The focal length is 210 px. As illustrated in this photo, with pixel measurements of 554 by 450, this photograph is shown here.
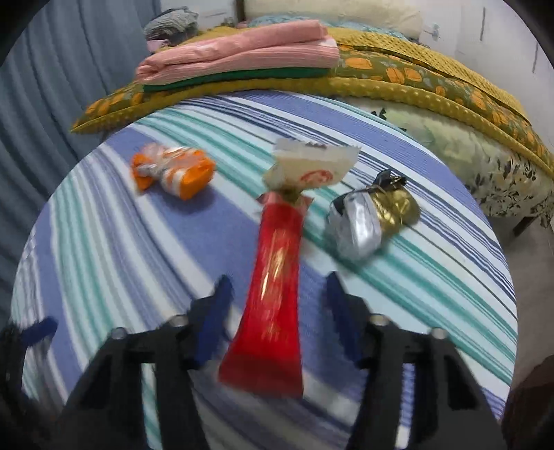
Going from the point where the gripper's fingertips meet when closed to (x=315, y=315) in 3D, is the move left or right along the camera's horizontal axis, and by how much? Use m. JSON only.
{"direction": "right", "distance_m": 0.020}

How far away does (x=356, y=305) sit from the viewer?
86mm

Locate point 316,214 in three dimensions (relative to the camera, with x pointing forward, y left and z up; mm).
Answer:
(143, -27, 10)

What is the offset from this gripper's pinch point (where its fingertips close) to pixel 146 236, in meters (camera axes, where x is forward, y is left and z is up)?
(0.008, 0.098, 0.031)

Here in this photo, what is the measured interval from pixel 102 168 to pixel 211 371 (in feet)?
0.853

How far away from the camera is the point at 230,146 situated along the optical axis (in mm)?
189

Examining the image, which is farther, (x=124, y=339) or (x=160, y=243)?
(x=160, y=243)

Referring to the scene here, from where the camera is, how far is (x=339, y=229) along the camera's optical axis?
0.126 metres

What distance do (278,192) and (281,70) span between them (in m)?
0.275

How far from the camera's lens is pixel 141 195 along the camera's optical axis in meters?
0.161

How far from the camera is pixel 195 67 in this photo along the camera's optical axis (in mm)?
244

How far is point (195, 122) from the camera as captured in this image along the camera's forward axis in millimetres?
224

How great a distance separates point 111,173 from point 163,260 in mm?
156

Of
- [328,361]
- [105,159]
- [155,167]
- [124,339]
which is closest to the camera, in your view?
[124,339]

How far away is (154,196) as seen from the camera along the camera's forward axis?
159 mm

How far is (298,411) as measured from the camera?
0.078 meters

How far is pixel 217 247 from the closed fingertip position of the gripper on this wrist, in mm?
46

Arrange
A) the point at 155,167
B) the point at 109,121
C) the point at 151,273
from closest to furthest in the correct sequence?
the point at 151,273 → the point at 155,167 → the point at 109,121

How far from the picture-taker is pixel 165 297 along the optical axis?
4.45 inches

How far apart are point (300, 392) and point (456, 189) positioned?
219 millimetres

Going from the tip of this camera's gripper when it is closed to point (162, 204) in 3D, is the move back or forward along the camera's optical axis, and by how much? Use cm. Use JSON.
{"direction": "forward", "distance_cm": 2.4}

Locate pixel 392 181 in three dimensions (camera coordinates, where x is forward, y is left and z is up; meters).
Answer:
(0.126, -0.077, 0.031)

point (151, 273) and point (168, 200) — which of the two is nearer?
point (151, 273)

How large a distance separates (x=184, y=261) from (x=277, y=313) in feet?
0.246

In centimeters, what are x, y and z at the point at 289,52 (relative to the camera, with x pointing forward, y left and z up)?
(23.0, -1.8, 25.5)

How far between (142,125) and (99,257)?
0.215 m
